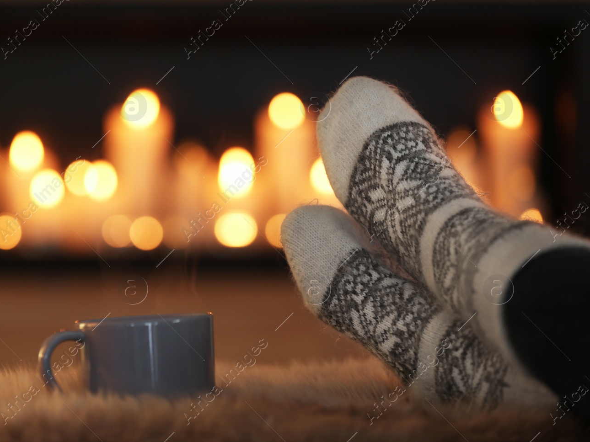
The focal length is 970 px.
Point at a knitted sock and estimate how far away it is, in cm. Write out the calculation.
Position in the image: (396, 317)
Endpoints: (282, 227), (549, 405)
Span in the image = sqrt((549 - 282)^2 + (405 - 227)^2) = 321 px
True span ≈ 25.1 cm
Distance from the camera = focal length * true span / span in the image = 970 * 25.1 / 321 = 75.8 cm
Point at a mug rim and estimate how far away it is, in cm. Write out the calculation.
Position in the image: (142, 317)
Endpoints: (74, 322), (211, 313)
Span in the image = sqrt((211 - 74)^2 + (322 - 313)^2) = 137 px
True span ≈ 9.0 cm
Distance from the camera = focal length * true span / span in the image = 970 * 9.0 / 137 = 63.7 cm
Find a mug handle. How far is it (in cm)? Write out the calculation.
Position in the image: (50, 350)
Endpoints: (42, 377), (67, 330)
Span in the image = sqrt((67 - 42)^2 + (377 - 330)^2) = 53 px
True span ≈ 3.4 cm
Distance from the camera = focal length * true span / span in the image = 970 * 3.4 / 53 = 62.2 cm
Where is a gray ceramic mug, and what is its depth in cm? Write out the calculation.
Position in the image: (141, 354)
Endpoints: (40, 355), (212, 354)
Span in the image = sqrt((212 - 40)^2 + (355 - 354)^2) = 172 px
True span ≈ 11.1 cm
Distance from the camera = focal length * true span / span in the image = 970 * 11.1 / 172 = 62.6 cm
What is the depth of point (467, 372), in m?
0.672
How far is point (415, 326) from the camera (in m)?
0.730
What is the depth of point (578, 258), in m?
0.566
